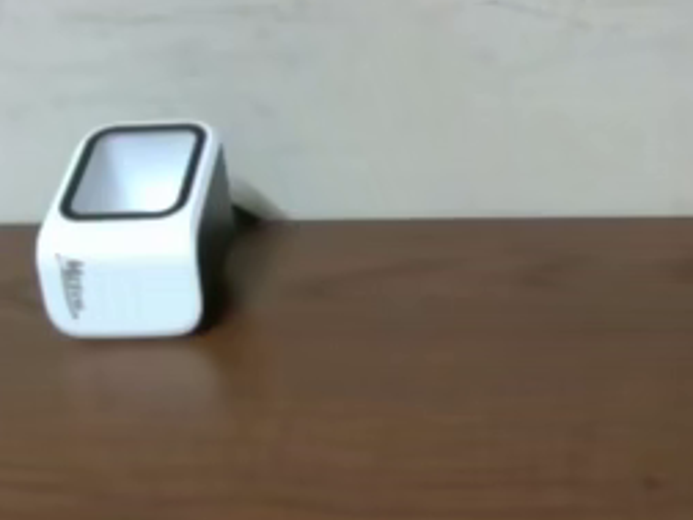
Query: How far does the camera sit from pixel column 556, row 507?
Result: 34.4 cm.
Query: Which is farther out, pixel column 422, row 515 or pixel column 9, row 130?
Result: Pixel column 9, row 130.
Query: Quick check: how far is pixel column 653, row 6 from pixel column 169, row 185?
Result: 30.5 cm.
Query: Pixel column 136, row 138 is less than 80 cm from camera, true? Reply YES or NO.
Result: YES.
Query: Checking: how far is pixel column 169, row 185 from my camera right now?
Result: 51.6 cm.
